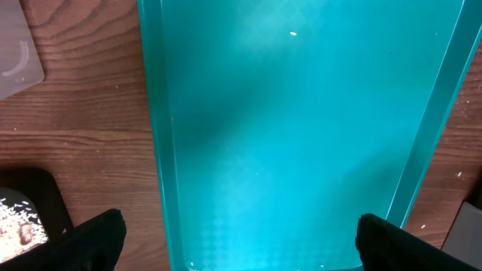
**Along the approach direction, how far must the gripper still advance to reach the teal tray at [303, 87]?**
Ignoring sideways offset, the teal tray at [303, 87] is ahead of the fingertips along the tool axis by 17.0 cm.

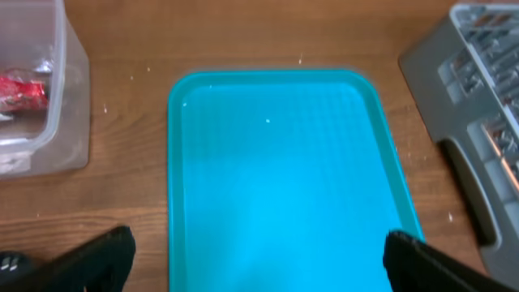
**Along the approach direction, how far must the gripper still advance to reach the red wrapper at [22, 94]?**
Ignoring sideways offset, the red wrapper at [22, 94] is ahead of the fingertips along the tool axis by 19.1 cm.

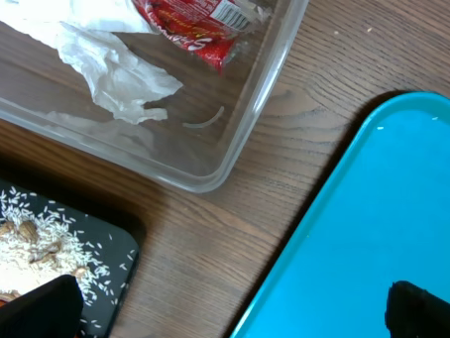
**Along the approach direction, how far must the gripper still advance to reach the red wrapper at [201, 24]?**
Ignoring sideways offset, the red wrapper at [201, 24] is ahead of the fingertips along the tool axis by 17.9 cm.

